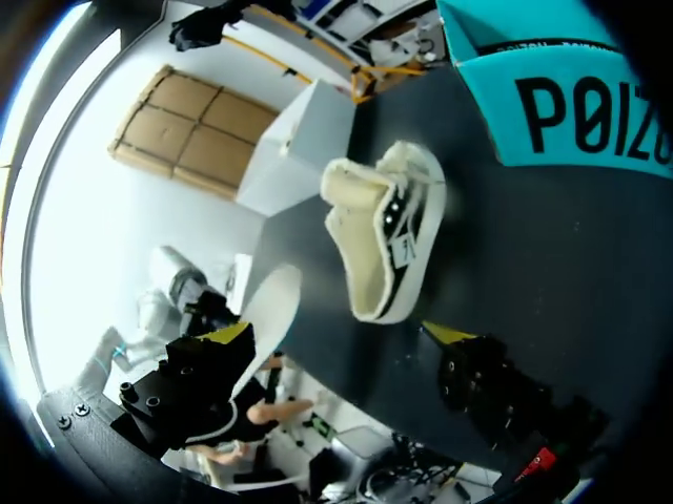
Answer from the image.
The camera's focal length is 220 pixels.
Need depth of the surface at (378, 299) from the camera. Roughly is fine. Use a full sentence.
Answer:
The camera sees the surface at (378, 299) at a depth of 0.27 meters.
Estimate the distance that separates the surface at (442, 184) and the surface at (279, 67). Roughly is fine. Use a full sentence.
Answer:
Going straight from the surface at (442, 184) to the surface at (279, 67) covers 2.19 meters.
What's the depth to the surface at (442, 184)? Roughly is fine. Use a full sentence.
Answer:
Measured from the camera, the surface at (442, 184) is 0.26 meters away.
Quick sanity check: the surface at (269, 119) more than 0.88 meters out from the camera? Reply YES or NO.
Answer:
YES
I want to know how far the surface at (346, 149) is from the camera. Roughly is fine. Use a full sentence.
Answer:
The picture puts the surface at (346, 149) at a depth of 0.50 meters.
Need depth of the surface at (347, 82) from the camera. Roughly is fine. Use a full sentence.
Answer:
From where the picture was taken, the surface at (347, 82) is about 1.76 meters away.
What is the true 3D distance from the surface at (346, 149) to the surface at (378, 299)? Roughly is fine. Use a full sentence.
Answer:
Going straight from the surface at (346, 149) to the surface at (378, 299) covers 0.38 meters.
